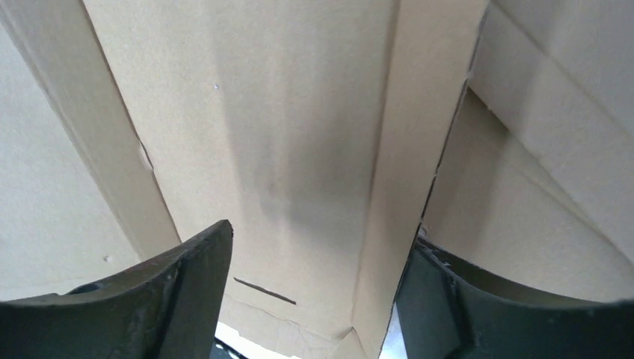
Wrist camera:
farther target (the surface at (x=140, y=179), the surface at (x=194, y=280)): the surface at (x=140, y=179)
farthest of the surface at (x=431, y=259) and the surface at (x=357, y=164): the surface at (x=357, y=164)
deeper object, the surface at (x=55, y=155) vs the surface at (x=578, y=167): the surface at (x=55, y=155)
